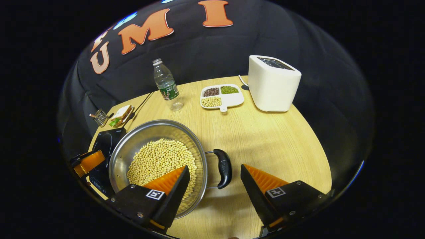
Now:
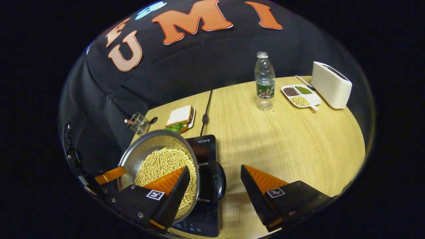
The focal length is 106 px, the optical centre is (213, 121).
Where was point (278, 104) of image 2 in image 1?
[188, 105]
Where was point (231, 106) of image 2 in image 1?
[154, 106]
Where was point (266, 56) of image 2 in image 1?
[160, 62]
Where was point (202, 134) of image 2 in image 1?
[127, 127]
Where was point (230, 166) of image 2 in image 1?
[129, 152]
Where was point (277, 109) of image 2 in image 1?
[183, 110]
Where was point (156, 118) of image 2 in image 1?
[113, 113]
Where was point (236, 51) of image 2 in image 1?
[175, 55]
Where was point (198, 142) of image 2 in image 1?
[115, 131]
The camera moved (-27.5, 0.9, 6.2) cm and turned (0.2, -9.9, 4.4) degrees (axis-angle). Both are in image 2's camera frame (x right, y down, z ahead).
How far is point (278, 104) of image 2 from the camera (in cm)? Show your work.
Same point in image 1: (188, 105)
Lens distortion: too large to triangulate
Depth ≈ 34.7 cm
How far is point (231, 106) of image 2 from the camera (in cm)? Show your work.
Same point in image 1: (154, 106)
Lens distortion: too large to triangulate
Depth ≈ 41.7 cm
